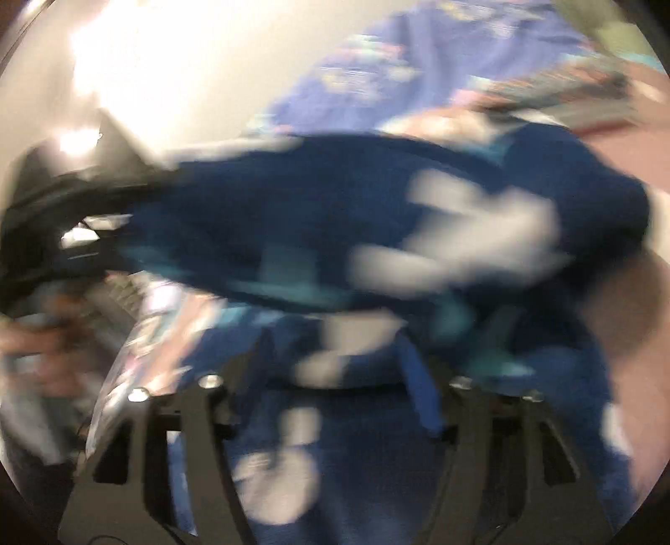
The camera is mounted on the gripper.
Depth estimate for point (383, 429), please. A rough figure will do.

0.11 metres

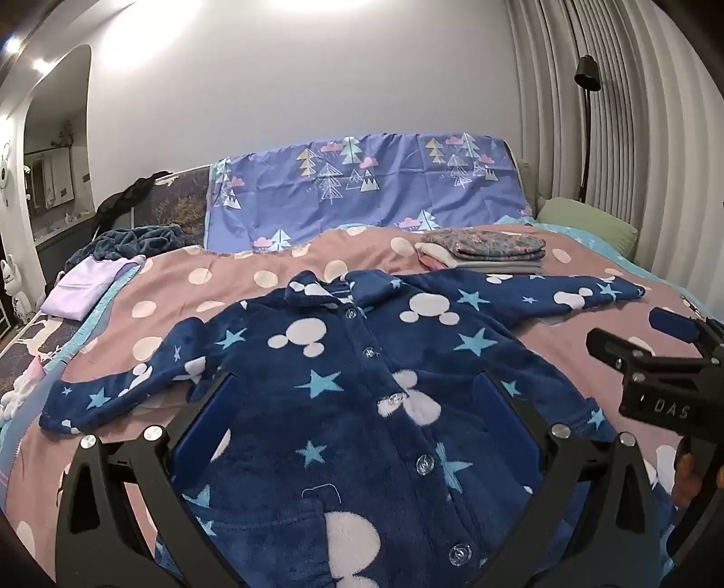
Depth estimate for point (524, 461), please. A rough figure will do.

0.06 metres

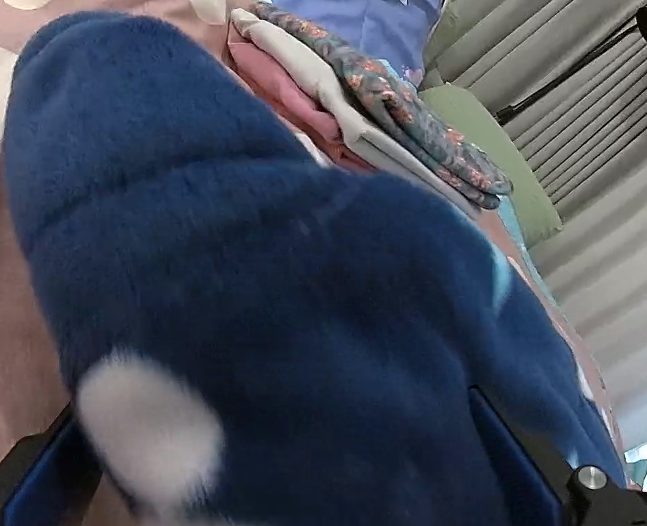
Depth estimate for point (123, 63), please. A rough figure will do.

0.09 metres

